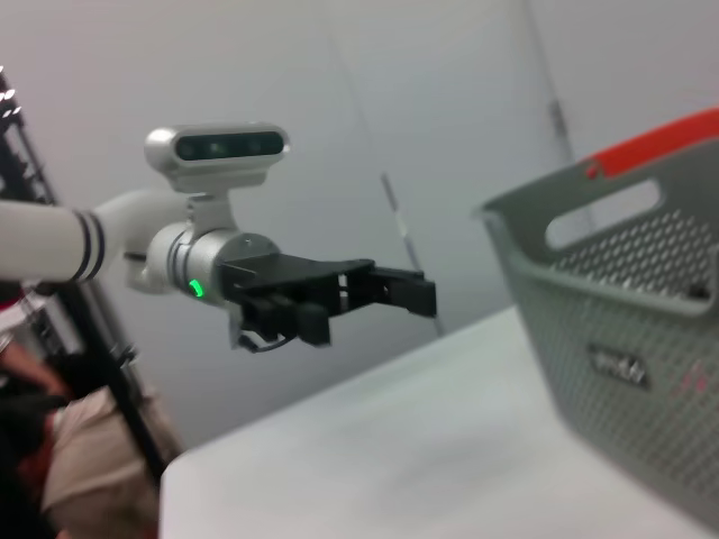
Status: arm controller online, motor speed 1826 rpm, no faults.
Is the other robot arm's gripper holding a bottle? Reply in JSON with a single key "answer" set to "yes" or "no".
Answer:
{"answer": "no"}
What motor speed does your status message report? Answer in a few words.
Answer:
1826 rpm.
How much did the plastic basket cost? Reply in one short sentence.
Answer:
I can't tell the basket's price from the photo.
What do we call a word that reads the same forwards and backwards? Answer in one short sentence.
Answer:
It is called a palindrome.
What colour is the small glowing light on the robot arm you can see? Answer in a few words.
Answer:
Bright green.
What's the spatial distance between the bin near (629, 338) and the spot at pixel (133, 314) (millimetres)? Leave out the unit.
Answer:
737
